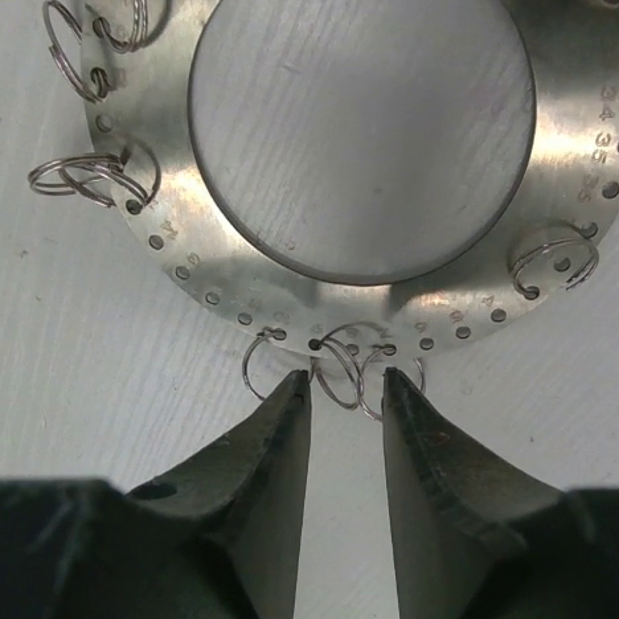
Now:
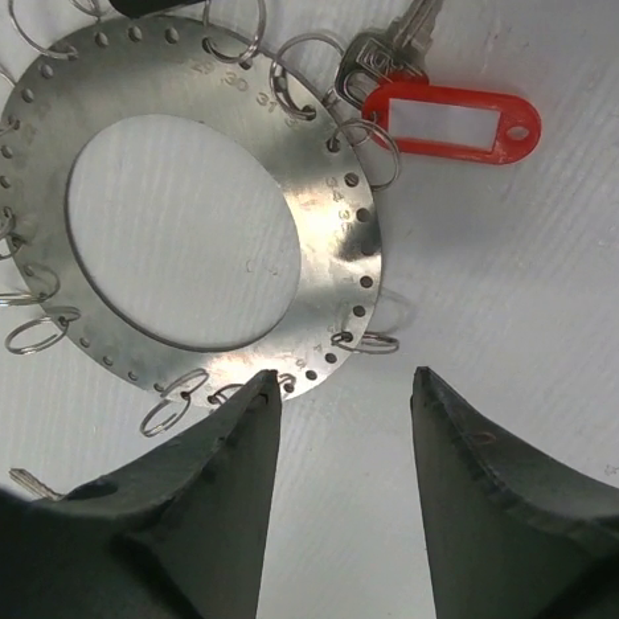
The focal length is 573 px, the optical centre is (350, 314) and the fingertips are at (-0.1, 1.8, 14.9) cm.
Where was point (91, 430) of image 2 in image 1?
[39, 423]
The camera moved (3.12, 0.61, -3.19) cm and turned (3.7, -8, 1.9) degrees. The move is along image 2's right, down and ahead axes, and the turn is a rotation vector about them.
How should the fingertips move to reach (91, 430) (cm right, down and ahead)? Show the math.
Same point in image 1: (39, 423)
Lens distortion: small
Without the rotation = (39, 423) rotated by (-3.7, 8, -1.9) degrees = (136, 462)
Shift in x = 136 - 91 = 45 px
Pixels from centre = 136 - 350 = -214 px
Depth = (focal length * move right - pixels from centre * move ahead) / shift = (573 * 3.12 - (-214) * (-3.19)) / 45 = (1787.76 - 682.66) / 45 = 1105.1 / 45 = 24.6 cm
Right of the camera = (x - centre x) * depth / focal length = (91 - 350) * 24.6 / 573 = -11.1 cm
Down from the camera = (y - centre y) * depth / focal length = (430 - 314) * 24.6 / 573 = 5.0 cm
From the fingertips = (right, down, depth) - fingertips = (-11.1, 5.0, 24.6) - (-0.1, 1.8, 14.9) = (-11.0, 3.2, 9.7) cm
Between the fingers? no
